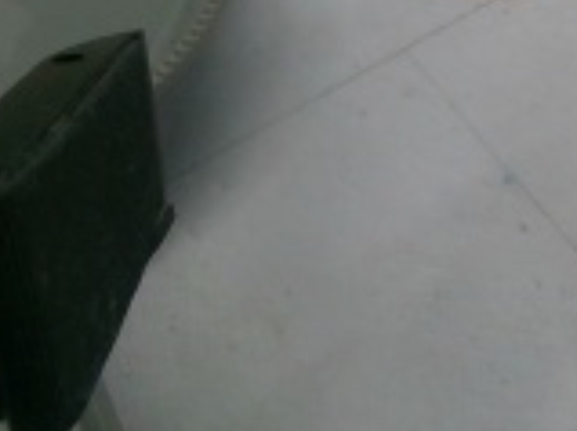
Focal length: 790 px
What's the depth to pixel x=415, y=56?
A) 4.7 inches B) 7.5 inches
B)

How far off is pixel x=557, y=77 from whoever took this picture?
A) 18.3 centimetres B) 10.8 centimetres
A)

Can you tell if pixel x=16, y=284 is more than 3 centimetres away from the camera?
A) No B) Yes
B)

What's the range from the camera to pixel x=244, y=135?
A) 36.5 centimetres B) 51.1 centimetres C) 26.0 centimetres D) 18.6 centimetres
D)

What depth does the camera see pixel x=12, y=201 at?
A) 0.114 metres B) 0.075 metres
B)

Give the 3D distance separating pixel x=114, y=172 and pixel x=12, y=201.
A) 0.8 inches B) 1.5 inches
A)

